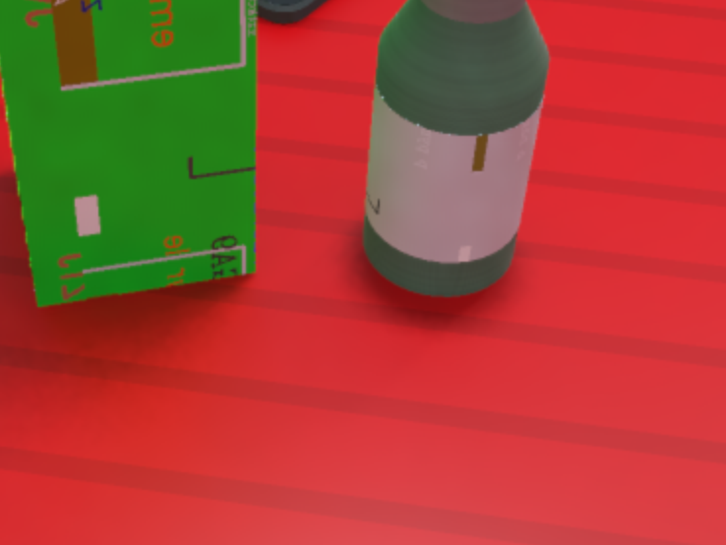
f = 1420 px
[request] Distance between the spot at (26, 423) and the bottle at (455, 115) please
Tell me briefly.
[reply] Just about 14.7 centimeters.
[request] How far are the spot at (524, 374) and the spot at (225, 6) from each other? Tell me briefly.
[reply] 13.9 centimeters or so.
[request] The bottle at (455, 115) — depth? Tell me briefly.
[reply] 38.7 centimeters, roughly.
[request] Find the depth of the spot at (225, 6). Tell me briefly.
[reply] Maybe 36.7 centimeters.
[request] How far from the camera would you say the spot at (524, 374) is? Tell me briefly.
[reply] The depth is 41.8 centimeters.
